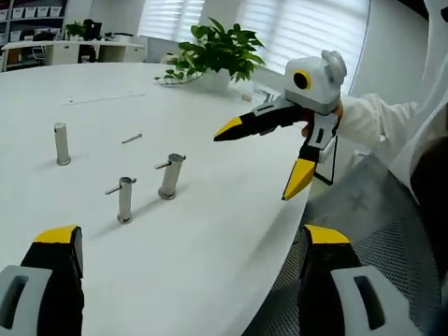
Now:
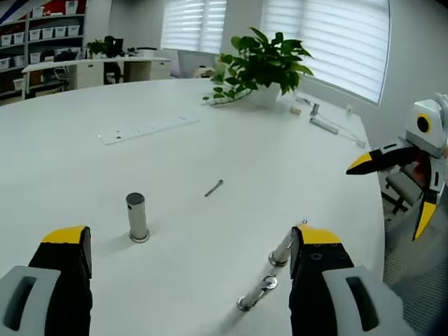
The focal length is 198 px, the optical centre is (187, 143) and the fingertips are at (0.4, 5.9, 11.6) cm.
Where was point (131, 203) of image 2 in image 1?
[56, 128]
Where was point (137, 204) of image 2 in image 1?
[60, 129]
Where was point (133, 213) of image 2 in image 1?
[57, 137]
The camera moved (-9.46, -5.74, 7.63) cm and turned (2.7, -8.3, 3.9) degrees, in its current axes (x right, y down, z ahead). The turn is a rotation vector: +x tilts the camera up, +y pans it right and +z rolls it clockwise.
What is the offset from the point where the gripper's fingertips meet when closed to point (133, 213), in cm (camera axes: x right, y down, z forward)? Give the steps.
Same point in image 1: (57, 137)
Lens distortion: too large to triangulate
Depth: about 19.1 cm
Right of the camera: about -5.6 cm
Down from the camera: about 7.3 cm
Offset = (right, down, depth) - fingertips = (-5.6, 7.3, 19.1) - (0.4, 5.9, 11.6) = (-6.0, 1.4, 7.5) cm
Would closing now pinch that exact spot? no
